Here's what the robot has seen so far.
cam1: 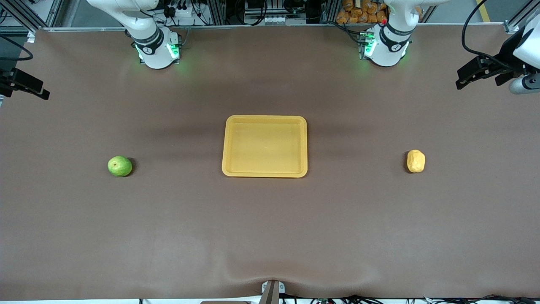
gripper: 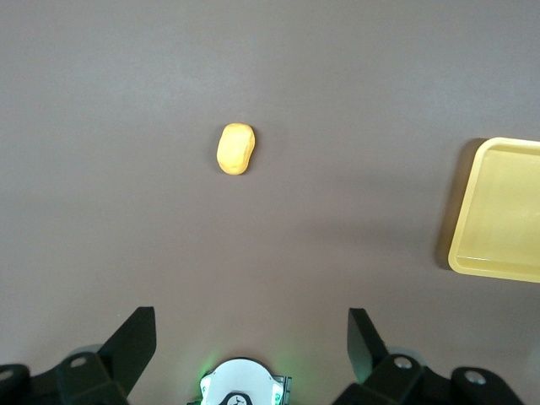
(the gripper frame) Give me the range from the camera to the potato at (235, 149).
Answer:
The camera sees the potato at (235, 149) at a depth of 57.4 centimeters.
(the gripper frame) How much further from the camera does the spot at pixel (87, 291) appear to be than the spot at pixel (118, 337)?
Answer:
The distance from the camera to the spot at pixel (87, 291) minus the distance to the spot at pixel (118, 337) comes out to 59.5 centimeters.
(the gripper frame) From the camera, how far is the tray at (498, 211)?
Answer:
From the lens, the tray at (498, 211) is about 61.6 centimeters away.
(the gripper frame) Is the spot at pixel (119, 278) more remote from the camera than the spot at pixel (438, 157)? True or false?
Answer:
true
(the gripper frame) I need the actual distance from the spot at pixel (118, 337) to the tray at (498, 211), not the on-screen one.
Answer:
The distance separating the spot at pixel (118, 337) and the tray at (498, 211) is roughly 69.5 centimeters.
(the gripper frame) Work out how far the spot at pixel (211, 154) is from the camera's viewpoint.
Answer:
The spot at pixel (211, 154) is at a depth of 62.7 centimeters.
